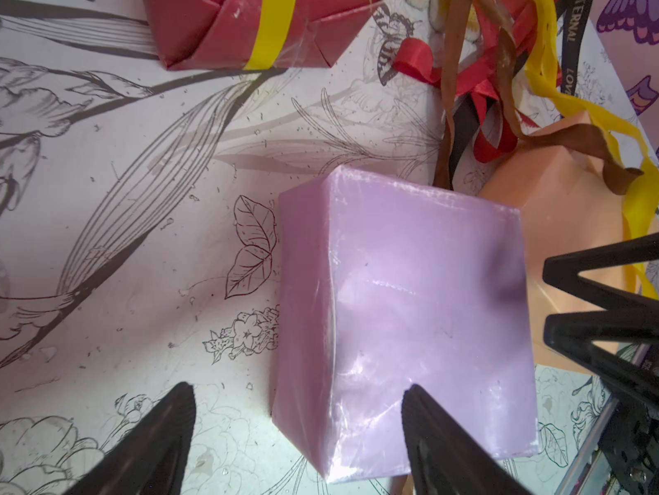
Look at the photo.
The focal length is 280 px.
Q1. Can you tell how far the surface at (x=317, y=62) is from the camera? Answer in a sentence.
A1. Its depth is about 0.21 m.

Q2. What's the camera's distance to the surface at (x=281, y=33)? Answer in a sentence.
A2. I'd say 0.17 m.

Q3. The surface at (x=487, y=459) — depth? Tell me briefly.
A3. Somewhere near 0.07 m.

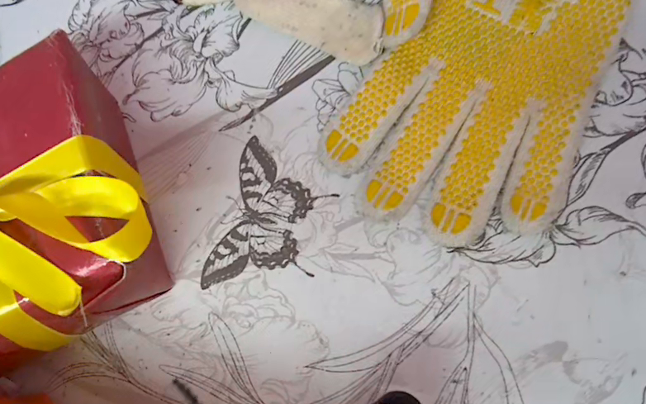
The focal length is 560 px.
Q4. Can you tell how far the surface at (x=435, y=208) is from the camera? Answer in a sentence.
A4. Its depth is about 0.31 m.

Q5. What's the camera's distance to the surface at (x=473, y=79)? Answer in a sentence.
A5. I'd say 0.33 m.

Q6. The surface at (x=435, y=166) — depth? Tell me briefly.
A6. Somewhere near 0.32 m.

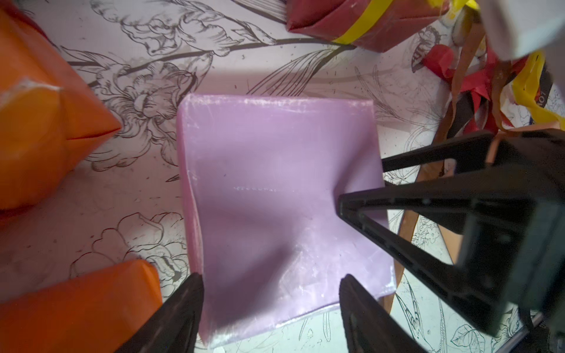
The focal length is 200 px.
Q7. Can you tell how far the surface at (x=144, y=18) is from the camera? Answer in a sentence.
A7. Its depth is about 0.17 m.

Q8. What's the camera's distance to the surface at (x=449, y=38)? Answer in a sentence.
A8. I'd say 0.28 m.

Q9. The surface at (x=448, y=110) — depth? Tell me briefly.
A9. Somewhere near 0.27 m.

